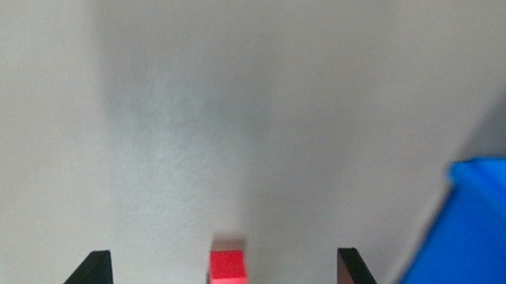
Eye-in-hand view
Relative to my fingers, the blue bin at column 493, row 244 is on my right.
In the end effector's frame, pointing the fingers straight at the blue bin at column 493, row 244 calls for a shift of 23.6 cm to the right and 7.9 cm down.
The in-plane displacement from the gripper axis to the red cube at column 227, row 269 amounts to 0.9 cm to the left and 11.3 cm down.
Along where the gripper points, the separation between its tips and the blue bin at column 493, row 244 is 17.4 cm.
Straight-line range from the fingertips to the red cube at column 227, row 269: 22.5 cm.
